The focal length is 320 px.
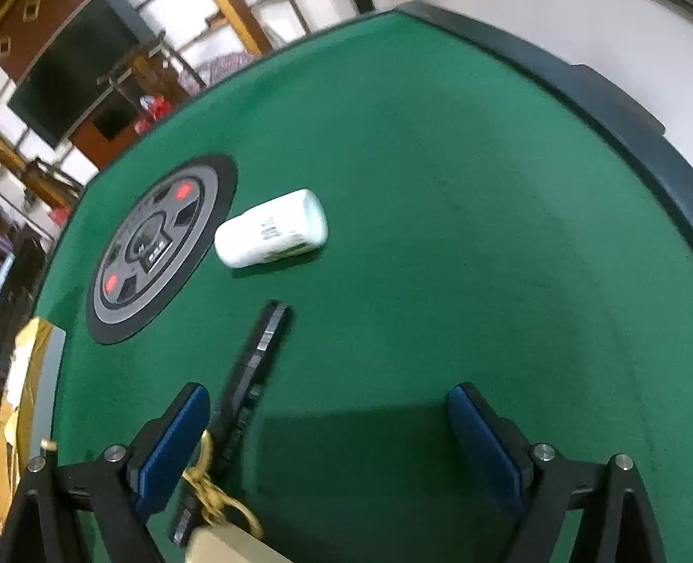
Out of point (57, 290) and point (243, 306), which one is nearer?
point (243, 306)

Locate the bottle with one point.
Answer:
(272,229)

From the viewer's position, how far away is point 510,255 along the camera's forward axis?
13.4 cm

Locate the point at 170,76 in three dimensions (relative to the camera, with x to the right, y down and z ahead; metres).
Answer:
(-0.850, -1.038, 1.154)

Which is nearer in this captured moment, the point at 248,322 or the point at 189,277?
the point at 248,322

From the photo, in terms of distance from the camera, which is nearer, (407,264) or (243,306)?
(407,264)

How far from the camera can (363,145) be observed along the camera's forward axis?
21.3 cm

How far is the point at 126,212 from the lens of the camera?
1.090ft

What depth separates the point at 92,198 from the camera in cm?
47.8

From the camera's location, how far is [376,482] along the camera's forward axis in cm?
10.6

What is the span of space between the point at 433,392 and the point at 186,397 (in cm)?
9.2

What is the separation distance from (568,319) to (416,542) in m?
0.108

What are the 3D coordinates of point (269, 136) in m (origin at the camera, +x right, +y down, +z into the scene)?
(-0.072, -0.139, 0.274)

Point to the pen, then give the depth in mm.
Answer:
(253, 375), 137 mm

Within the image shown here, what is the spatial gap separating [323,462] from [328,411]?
2.2 cm

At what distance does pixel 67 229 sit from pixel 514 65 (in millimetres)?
806

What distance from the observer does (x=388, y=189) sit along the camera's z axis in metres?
0.182

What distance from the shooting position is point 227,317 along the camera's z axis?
0.175 metres

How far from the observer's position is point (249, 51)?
160.0cm
